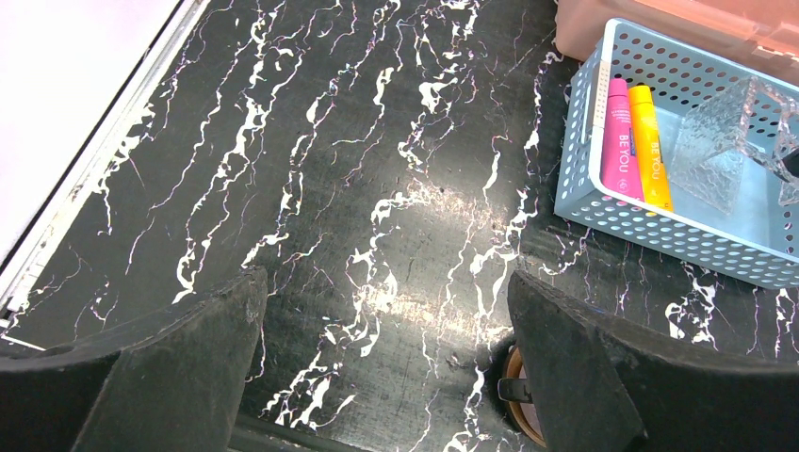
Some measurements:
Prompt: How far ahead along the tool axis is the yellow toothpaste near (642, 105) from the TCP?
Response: 31.7 cm or so.

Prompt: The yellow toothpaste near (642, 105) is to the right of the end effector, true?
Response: yes

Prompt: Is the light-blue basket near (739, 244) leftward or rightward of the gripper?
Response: Confirmed: right.

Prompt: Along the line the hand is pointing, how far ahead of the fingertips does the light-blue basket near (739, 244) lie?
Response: Something like 14.3 cm.

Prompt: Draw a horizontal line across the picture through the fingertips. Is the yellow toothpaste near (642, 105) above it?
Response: Yes.

